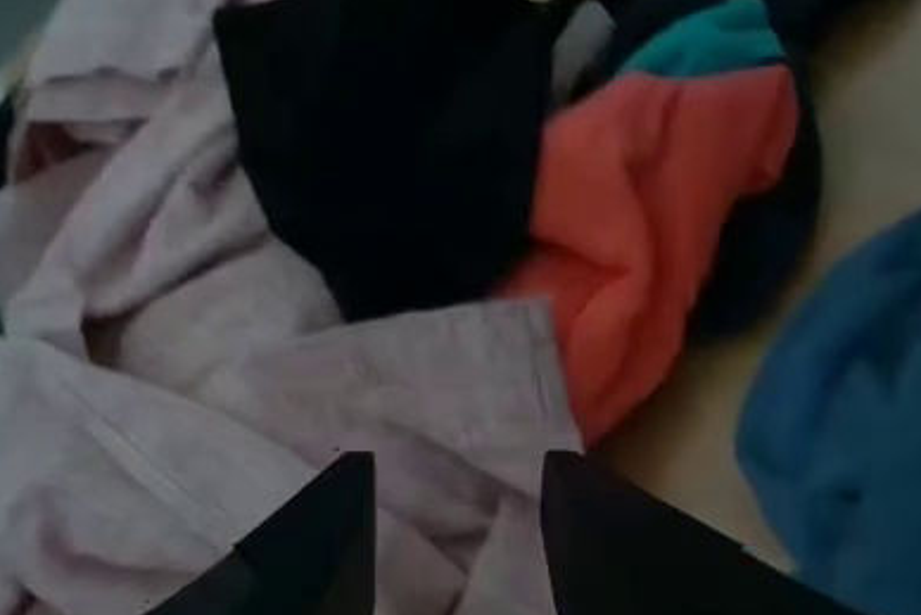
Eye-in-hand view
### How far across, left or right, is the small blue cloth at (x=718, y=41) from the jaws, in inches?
3 inches right, approximately.

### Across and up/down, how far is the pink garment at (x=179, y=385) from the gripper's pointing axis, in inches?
It's 3 inches left and 2 inches down in the gripper's frame.

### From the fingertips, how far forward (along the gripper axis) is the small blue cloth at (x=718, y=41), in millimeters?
It's 145 millimeters.

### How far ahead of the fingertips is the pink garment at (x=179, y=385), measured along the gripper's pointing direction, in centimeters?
Roughly 14 centimeters.

